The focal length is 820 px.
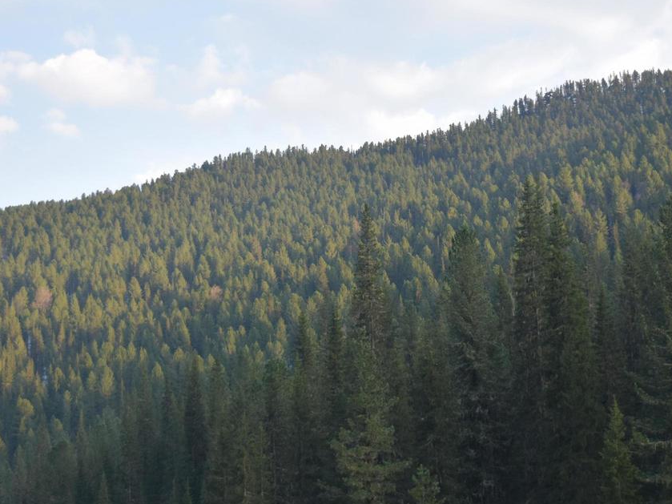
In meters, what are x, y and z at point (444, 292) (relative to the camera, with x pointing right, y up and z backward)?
(10.54, -3.95, -79.62)

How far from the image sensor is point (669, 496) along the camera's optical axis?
3327cm

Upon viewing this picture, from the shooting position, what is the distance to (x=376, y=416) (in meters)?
41.9

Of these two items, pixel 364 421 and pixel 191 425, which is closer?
pixel 364 421

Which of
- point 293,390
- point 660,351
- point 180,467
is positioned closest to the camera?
point 660,351

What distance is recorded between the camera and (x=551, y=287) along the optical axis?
44.7m

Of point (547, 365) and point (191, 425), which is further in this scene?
point (191, 425)

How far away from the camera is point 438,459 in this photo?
43.0m

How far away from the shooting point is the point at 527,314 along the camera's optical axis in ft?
150

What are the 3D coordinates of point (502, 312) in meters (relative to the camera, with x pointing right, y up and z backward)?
(11.38, -4.10, -56.21)

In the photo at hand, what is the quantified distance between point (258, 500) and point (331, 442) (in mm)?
11171

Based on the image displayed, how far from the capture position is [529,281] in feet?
151

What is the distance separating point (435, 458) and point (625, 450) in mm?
12135

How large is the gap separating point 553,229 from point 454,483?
1495 centimetres

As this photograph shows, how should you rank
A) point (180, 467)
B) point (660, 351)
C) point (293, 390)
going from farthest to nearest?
point (180, 467) → point (293, 390) → point (660, 351)

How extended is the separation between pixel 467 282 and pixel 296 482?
17.7 m

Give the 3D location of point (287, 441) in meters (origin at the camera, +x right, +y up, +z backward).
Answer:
(-3.19, -12.59, -55.20)

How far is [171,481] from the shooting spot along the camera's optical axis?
256ft

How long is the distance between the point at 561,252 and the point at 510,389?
26.3 feet

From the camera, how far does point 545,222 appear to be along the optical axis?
5031cm

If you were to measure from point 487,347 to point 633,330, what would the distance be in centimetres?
1711

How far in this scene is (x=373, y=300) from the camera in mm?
55154

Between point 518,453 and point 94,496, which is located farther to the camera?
point 94,496
